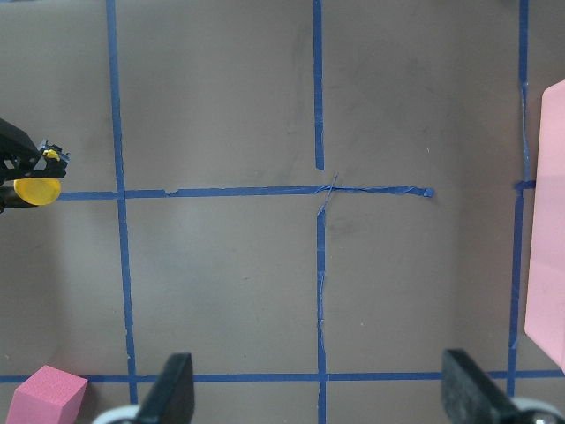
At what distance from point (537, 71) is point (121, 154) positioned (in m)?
0.496

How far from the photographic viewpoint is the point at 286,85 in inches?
18.86

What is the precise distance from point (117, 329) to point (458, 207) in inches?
17.60

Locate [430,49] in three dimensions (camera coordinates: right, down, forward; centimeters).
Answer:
(16.9, -18.8, 47.0)

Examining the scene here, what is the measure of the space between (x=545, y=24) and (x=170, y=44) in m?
0.430

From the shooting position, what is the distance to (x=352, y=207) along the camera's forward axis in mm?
492

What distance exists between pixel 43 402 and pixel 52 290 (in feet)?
0.427

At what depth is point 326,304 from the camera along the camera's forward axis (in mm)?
506

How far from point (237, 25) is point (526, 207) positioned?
0.401 m

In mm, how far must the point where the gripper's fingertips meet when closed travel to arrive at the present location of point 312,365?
380

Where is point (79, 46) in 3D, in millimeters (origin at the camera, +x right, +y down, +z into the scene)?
(-241, -197, 481)

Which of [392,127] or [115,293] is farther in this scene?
[115,293]

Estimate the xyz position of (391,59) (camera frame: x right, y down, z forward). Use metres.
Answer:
(0.125, -0.177, 0.472)

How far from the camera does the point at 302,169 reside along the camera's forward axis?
0.489 metres

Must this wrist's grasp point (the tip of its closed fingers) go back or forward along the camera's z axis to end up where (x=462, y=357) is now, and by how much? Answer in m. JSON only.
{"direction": "back", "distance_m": 0.024}

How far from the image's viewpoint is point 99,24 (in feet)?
1.568

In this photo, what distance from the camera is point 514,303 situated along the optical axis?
498mm

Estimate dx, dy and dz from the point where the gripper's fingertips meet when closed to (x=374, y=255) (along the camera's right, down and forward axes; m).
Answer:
(0.099, -0.006, 0.337)

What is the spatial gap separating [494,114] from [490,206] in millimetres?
107

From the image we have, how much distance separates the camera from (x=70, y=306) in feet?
1.696

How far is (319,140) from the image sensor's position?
0.485 metres

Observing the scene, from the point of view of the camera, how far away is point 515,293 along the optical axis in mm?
497

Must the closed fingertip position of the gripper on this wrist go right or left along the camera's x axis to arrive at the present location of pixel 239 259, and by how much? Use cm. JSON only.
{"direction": "left", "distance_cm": 6.6}
